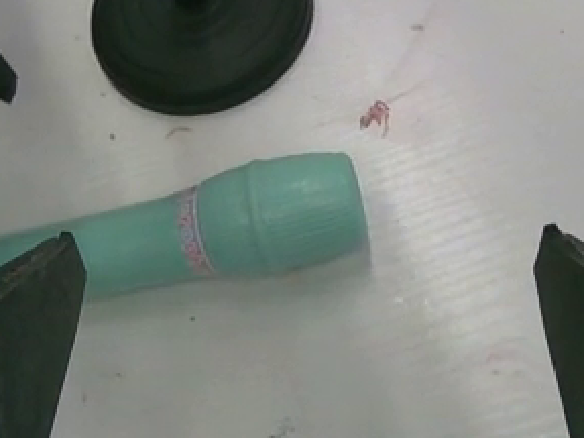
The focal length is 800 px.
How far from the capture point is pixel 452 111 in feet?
1.14

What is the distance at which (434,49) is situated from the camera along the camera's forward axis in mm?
361

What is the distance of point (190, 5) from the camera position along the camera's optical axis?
1.227 ft

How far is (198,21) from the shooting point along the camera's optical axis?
1.219 feet

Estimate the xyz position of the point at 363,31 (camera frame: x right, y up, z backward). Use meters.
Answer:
(0.034, 0.089, -0.372)

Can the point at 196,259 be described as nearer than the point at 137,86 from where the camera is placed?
Yes

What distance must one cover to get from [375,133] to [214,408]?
0.437ft

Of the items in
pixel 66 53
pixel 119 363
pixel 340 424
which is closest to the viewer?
pixel 340 424

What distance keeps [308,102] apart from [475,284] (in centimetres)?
11.2

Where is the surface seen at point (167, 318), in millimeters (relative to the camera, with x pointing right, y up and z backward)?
(-51, -41, -340)

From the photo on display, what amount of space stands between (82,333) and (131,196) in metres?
0.06

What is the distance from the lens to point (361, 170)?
34.7 cm

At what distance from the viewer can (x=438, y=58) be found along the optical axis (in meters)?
0.36

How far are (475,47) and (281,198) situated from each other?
125mm

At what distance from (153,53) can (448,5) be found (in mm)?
141

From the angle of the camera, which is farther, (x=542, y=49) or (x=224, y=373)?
(x=542, y=49)

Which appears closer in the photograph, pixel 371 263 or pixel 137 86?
pixel 371 263

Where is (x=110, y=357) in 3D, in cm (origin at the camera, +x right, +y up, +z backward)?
(-7.4, -5.6, -33.9)

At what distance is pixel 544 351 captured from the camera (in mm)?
305

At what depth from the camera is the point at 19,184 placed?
0.38 m

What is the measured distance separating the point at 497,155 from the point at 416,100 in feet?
0.15

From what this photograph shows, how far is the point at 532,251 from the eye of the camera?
0.32 m

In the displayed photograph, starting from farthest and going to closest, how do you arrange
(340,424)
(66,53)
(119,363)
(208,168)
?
(66,53) → (208,168) → (119,363) → (340,424)
